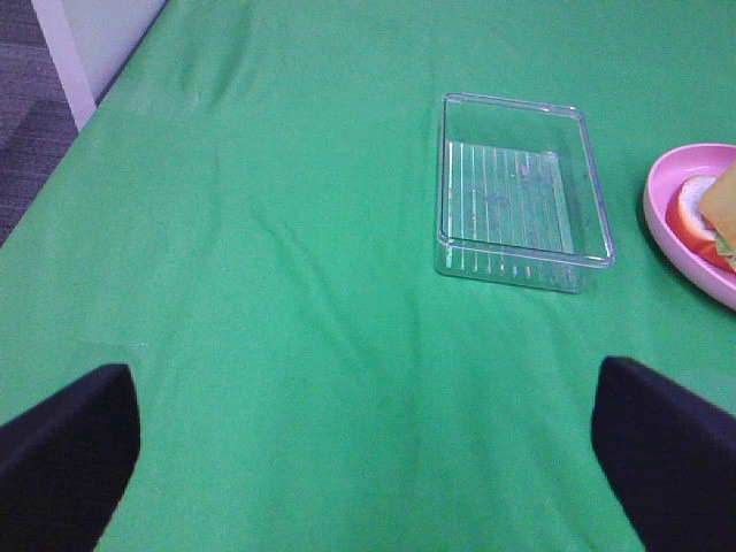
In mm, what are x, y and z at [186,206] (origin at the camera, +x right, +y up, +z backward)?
(-150, 37, -477)

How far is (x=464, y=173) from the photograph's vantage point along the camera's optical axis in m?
0.540

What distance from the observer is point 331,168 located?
1.724ft

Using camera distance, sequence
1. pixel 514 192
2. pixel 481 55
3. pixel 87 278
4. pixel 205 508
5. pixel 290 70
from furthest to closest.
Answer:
1. pixel 481 55
2. pixel 290 70
3. pixel 514 192
4. pixel 87 278
5. pixel 205 508

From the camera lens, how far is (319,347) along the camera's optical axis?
406 mm

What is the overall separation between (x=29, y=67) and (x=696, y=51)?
185.0 centimetres

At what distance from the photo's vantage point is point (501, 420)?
386 mm

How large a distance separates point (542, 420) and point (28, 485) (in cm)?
35.9

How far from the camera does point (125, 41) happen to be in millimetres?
596

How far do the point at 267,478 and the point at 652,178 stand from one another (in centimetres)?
41.5

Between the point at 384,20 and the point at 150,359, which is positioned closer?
the point at 150,359

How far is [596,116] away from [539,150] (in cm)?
9.9

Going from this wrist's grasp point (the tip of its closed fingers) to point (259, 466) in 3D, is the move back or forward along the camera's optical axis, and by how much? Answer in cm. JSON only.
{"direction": "forward", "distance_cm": 23.1}

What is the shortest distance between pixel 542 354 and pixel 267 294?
0.210m

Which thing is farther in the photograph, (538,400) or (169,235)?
(169,235)

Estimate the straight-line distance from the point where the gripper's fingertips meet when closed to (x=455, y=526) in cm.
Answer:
26.3

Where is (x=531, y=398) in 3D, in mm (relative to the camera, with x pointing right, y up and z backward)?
(116, -103, -399)

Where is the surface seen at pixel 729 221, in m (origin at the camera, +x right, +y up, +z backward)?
(0.307, 0.025, -0.483)

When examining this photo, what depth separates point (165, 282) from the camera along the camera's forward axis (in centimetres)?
42.8

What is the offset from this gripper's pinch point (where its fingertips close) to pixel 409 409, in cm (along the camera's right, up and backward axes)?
(3.0, -7.6, -26.3)

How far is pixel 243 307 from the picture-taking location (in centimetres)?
42.1

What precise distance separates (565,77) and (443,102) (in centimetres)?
20.4

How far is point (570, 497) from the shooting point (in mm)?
359

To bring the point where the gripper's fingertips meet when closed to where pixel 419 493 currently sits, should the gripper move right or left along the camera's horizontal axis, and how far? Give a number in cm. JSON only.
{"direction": "right", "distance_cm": 3.3}

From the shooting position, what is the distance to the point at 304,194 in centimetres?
50.0

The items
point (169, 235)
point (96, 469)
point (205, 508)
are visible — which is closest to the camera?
point (96, 469)

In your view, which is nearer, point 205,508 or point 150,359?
point 205,508
